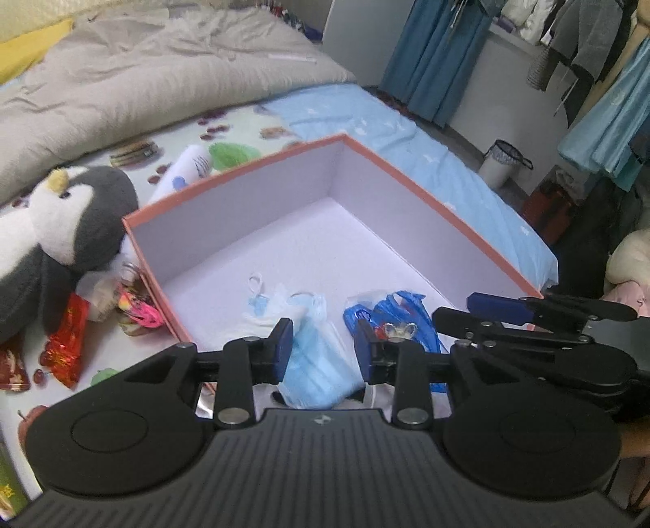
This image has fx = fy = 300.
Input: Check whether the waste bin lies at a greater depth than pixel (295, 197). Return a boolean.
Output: True
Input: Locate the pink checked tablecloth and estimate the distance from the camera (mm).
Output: Not in this picture.
